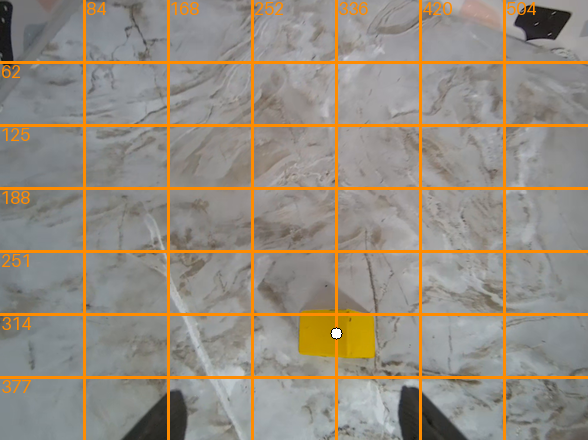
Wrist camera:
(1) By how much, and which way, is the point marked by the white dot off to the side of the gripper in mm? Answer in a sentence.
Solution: The lateral shift required before the jaws line up with the point marked by the white dot is 30 millimetres right.
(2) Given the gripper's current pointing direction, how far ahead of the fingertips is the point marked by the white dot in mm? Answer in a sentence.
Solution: The point marked by the white dot lies ahead of the gripper tips, along the gripper axis, by 91 millimetres.
